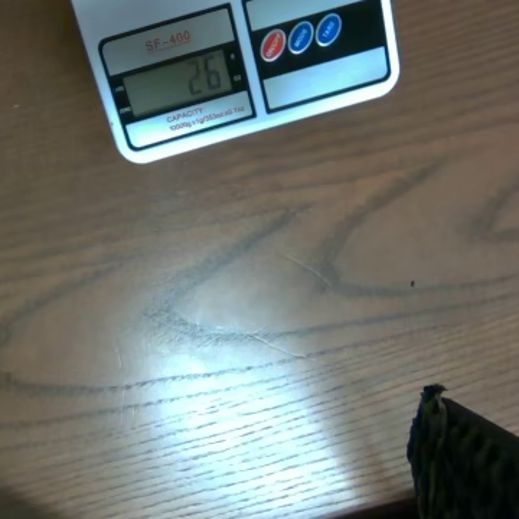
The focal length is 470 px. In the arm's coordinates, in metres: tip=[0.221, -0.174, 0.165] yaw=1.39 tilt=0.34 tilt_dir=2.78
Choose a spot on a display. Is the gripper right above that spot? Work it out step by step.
Display: at (191, 80)
Spot straight below the gripper: (179, 280)
Error right in the picture ≈ 0.005 m
Error up in the picture ≈ 0.107 m
Picture right, in the arm's axes = (cos(yaw), sin(yaw)) = (cos(1.39), sin(1.39)) = (0.180, 0.984)
Picture up, in the arm's axes = (-sin(yaw), cos(yaw)) = (-0.984, 0.180)
Move = error right * picture right + error up * picture up = 0.005 * (0.180, 0.984) + 0.107 * (-0.984, 0.180) = (-0.104, 0.024) m
Goal = tip + move = (0.221, -0.174) + (-0.104, 0.024) = (0.117, -0.150) m
Distance to move = sqrt((-0.104)^2 + 0.024^2) = 0.107 m
Lined up (within 0.02 m)? 0.107 >= 0.02, so no
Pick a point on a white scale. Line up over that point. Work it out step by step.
White scale: at (216, 69)
Spot straight below the gripper: (179, 280)
Error right in the picture ≈ 0.018 m
Error up in the picture ≈ 0.111 m
Picture right, in the arm's axes = (cos(yaw), sin(yaw)) = (cos(1.39), sin(1.39)) = (0.180, 0.984)
Picture up, in the arm's axes = (-sin(yaw), cos(yaw)) = (-0.984, 0.180)
Move = error right * picture right + error up * picture up = 0.018 * (0.180, 0.984) + 0.111 * (-0.984, 0.180) = (-0.106, 0.038) m
Goal = tip + move = (0.221, -0.174) + (-0.106, 0.038) = (0.115, -0.136) m
Distance to move = sqrt((-0.106)^2 + 0.038^2) = 0.113 m
Already lined up (within 0.02 m)? 0.113 >= 0.02, so no
